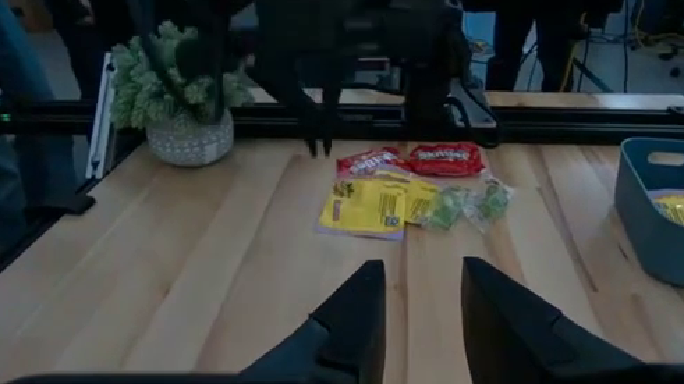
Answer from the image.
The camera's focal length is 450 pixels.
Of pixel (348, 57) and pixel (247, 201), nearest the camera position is pixel (348, 57).
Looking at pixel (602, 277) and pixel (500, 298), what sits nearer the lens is pixel (500, 298).
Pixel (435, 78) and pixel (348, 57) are nine inches apart.
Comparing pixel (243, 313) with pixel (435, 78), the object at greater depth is pixel (435, 78).
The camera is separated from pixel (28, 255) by sixteen inches.
